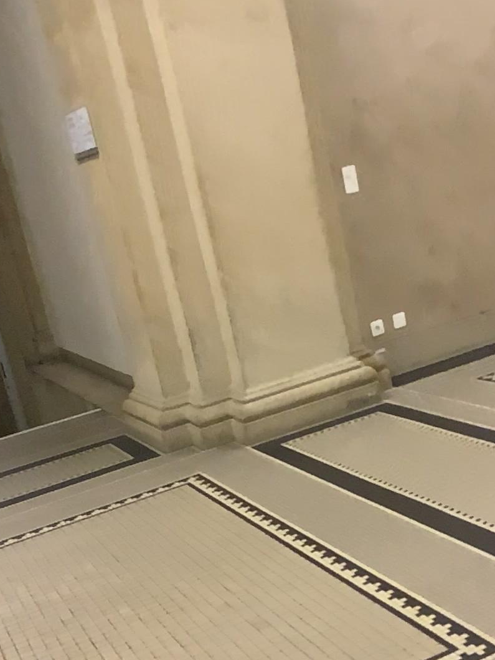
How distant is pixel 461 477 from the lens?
153 inches

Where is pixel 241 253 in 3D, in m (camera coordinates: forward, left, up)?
(5.06, 0.03, 0.39)

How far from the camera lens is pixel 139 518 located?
427 centimetres

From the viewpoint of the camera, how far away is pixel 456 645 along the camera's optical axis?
2.64 meters

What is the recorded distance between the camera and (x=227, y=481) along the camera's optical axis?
14.7ft

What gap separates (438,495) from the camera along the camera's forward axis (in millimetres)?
3748

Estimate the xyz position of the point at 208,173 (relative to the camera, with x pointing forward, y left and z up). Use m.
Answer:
(5.03, 0.19, 0.78)

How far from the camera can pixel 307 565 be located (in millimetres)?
3402

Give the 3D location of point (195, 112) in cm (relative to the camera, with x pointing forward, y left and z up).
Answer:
(503, 26, 107)

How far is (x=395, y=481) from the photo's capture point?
400cm

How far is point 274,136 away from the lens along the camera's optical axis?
196 inches

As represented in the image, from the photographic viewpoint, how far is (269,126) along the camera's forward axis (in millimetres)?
4988
